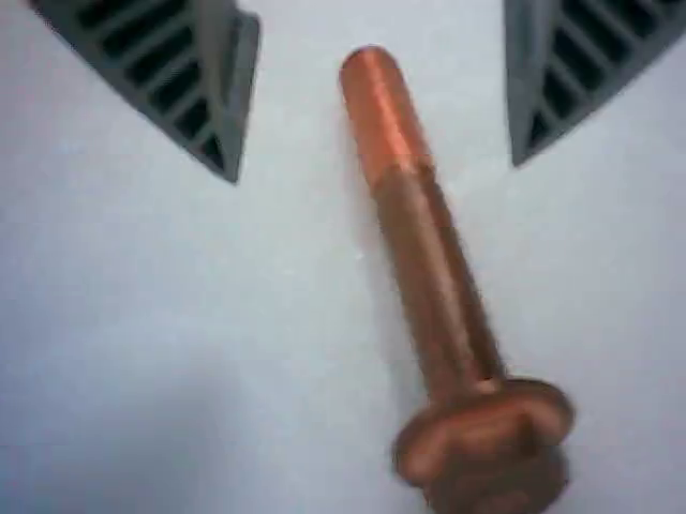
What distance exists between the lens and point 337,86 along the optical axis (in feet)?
0.46

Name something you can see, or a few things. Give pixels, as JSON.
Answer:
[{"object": "copper bolt", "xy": [429, 300]}]
